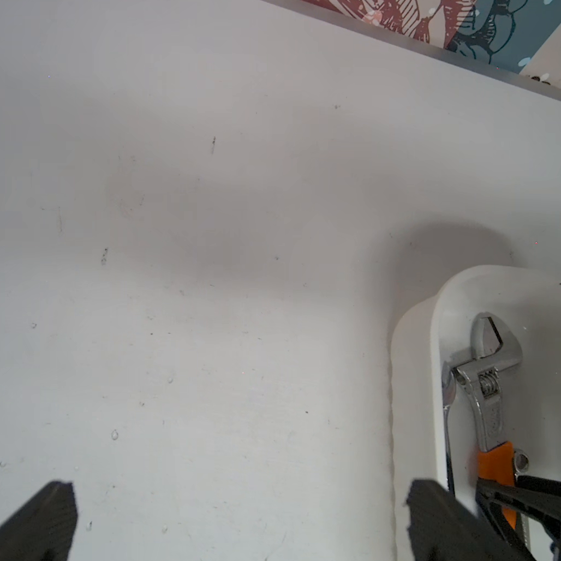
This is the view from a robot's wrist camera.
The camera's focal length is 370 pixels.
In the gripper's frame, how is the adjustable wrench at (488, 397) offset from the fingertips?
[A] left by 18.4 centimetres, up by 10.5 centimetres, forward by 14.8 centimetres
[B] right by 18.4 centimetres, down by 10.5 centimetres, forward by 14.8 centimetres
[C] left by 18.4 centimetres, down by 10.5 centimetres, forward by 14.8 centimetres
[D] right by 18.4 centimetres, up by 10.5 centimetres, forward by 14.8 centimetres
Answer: B
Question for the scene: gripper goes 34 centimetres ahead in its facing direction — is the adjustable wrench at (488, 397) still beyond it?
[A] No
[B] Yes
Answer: A
